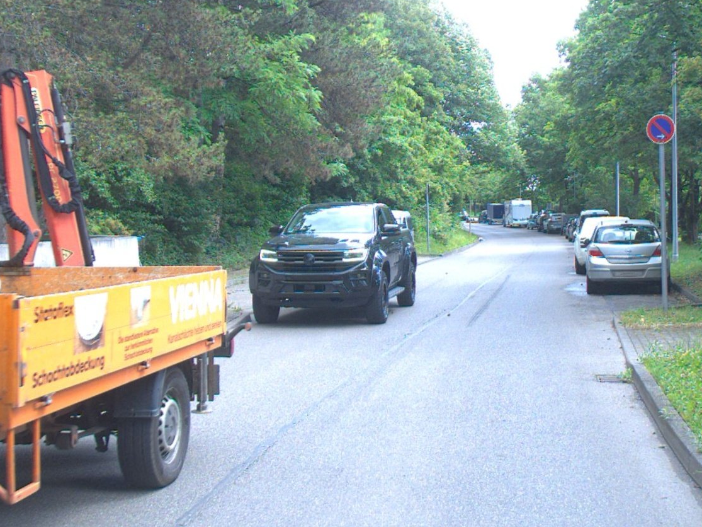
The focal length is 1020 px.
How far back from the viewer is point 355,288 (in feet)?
49.7

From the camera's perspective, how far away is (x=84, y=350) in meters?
4.64

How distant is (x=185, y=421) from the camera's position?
638cm

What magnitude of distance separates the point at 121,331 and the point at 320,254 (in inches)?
399

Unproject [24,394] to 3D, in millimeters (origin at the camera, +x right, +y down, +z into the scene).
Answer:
(-1370, 522, 4395)

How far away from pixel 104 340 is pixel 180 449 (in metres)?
1.65

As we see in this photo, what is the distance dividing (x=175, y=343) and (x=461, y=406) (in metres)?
3.34

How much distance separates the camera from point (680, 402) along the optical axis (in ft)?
25.3

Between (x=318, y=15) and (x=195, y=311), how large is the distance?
26626 millimetres

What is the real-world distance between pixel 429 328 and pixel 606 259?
6954 mm

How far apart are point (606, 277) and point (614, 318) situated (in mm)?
4885

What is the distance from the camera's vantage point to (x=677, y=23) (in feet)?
66.2

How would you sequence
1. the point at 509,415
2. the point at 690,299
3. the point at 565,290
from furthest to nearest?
the point at 565,290
the point at 690,299
the point at 509,415

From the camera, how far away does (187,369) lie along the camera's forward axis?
621 cm

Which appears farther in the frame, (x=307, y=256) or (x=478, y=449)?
(x=307, y=256)

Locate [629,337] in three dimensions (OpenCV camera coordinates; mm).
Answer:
(3531, 900, 12788)

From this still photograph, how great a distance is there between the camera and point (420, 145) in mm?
45453

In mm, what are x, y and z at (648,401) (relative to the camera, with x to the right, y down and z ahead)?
(2486, 1095, 8412)

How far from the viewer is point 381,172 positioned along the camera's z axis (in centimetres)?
4390

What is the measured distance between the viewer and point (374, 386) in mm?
9612

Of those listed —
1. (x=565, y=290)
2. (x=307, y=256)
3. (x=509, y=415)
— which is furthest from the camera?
(x=565, y=290)

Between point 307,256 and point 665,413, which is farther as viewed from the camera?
point 307,256

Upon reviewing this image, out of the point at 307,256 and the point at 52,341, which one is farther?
the point at 307,256
